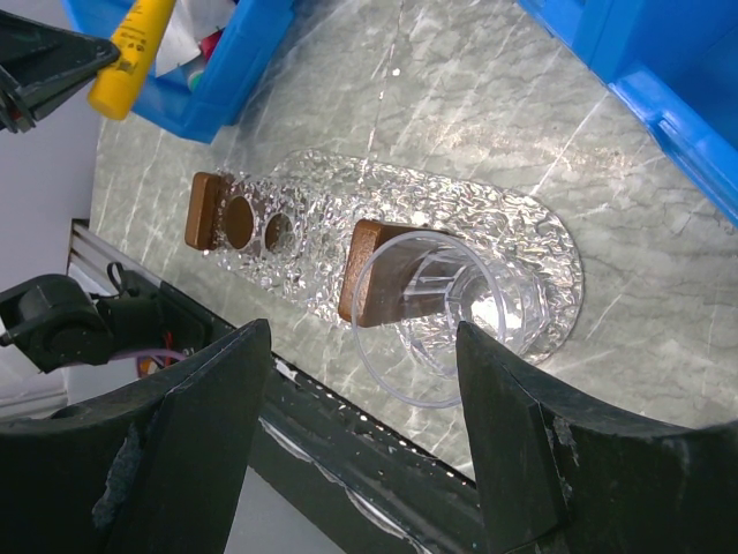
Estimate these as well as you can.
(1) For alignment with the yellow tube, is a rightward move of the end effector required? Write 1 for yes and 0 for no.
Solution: 0
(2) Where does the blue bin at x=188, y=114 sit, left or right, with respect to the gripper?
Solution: Left
